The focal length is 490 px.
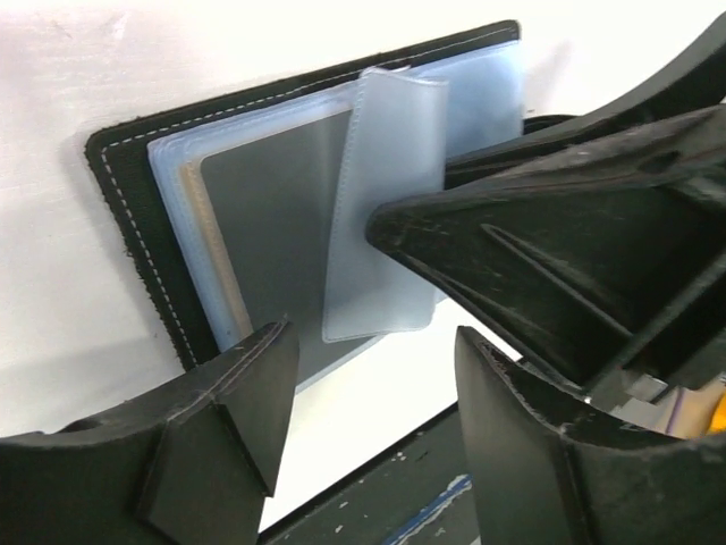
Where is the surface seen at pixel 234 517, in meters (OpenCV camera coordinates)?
(-0.024, 0.046, 0.092)

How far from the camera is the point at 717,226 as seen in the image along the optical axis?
11.3 centimetres

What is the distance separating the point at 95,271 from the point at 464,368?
9.8 centimetres

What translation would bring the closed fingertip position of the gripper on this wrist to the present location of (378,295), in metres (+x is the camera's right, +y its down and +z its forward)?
(0.003, -0.010, 0.030)

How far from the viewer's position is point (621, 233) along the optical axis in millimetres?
124

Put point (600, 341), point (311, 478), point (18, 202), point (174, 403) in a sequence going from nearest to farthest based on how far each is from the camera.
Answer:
point (174, 403), point (18, 202), point (600, 341), point (311, 478)

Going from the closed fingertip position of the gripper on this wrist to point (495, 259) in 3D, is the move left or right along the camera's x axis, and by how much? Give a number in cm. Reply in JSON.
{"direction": "right", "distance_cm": 3.5}

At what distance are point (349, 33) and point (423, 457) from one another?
0.679ft

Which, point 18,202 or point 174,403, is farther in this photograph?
point 18,202

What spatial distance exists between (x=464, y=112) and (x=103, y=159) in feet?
0.39

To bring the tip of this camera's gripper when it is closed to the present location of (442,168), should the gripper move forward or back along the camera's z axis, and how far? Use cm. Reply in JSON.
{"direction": "forward", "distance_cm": 2.3}

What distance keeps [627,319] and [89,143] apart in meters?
0.14

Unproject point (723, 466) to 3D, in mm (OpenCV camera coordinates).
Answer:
(24, 13, 30)

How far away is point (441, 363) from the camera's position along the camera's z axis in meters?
0.24

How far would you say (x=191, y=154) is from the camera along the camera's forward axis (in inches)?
5.09

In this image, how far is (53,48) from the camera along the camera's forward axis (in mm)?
110

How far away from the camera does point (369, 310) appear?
180 mm

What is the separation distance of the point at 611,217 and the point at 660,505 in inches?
3.94

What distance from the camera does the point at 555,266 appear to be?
0.441ft

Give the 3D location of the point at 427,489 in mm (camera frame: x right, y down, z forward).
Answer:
(36, 123, 274)

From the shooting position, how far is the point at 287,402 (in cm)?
13.5

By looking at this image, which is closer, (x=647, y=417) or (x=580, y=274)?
(x=580, y=274)

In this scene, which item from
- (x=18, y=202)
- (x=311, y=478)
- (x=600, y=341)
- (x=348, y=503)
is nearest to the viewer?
(x=18, y=202)

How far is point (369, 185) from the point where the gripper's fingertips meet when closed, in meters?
0.05

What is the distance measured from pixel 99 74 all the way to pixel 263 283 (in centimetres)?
6.9

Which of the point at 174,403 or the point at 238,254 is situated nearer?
the point at 174,403

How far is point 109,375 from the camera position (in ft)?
0.47
